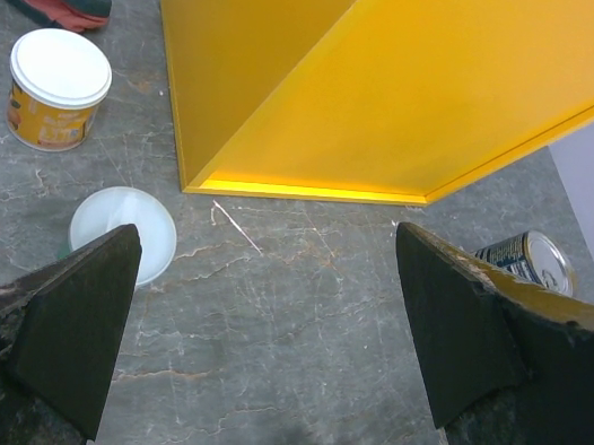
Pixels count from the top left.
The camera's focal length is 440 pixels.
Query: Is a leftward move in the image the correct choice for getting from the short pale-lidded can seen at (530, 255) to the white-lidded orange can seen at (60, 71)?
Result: Yes.
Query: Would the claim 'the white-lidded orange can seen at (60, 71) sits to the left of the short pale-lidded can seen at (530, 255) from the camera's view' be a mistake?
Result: No.
